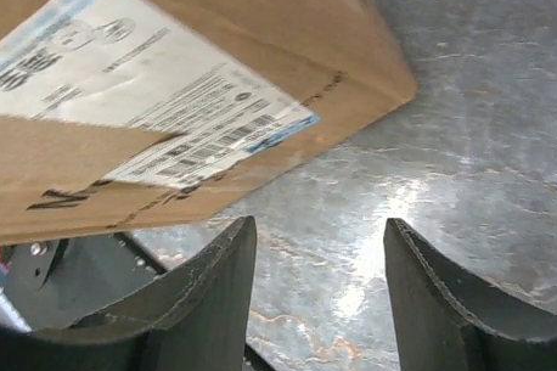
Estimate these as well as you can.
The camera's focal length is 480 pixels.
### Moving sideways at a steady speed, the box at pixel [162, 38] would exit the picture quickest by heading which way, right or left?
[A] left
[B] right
A

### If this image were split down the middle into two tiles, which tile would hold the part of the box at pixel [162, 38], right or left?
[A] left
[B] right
A

